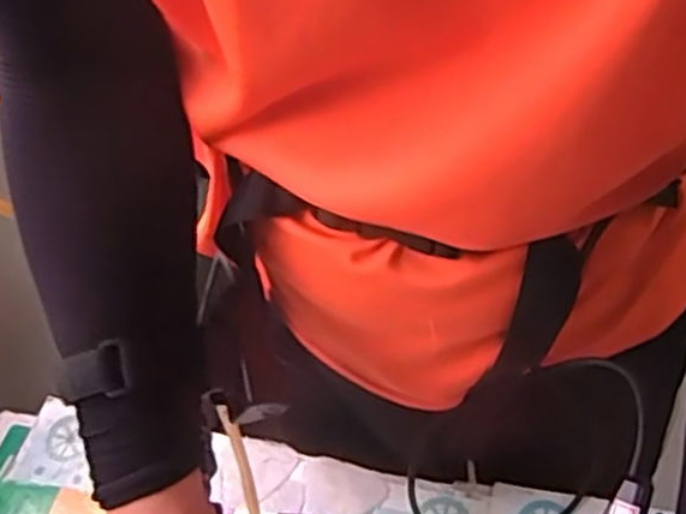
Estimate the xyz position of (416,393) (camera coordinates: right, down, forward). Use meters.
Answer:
(0.047, 0.082, 0.503)

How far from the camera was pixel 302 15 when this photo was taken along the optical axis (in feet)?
0.993

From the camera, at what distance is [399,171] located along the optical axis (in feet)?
1.167

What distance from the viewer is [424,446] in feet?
1.812

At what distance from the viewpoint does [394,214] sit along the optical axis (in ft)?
1.234

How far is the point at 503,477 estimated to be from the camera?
2.022 ft

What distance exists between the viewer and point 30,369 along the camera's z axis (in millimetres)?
1052

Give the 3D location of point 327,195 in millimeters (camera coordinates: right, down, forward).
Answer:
(-5, -30, 394)

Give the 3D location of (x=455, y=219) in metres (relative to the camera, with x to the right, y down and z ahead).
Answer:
(0.051, -0.017, 0.359)

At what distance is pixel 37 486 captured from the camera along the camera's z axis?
67.8 cm

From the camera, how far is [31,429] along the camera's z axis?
2.343 ft

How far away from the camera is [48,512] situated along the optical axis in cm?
66.2
